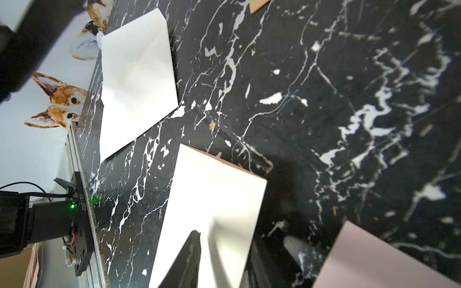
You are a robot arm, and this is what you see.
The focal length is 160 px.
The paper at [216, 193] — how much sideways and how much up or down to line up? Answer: The alignment correction needed for the paper at [216, 193] in the gripper's frame is 0.5 cm left and 1.7 cm up.
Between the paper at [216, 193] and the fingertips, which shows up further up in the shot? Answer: The paper at [216, 193] is further up in the shot.
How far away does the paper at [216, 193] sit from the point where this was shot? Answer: Looking through the camera, the paper at [216, 193] is about 10.2 cm away.
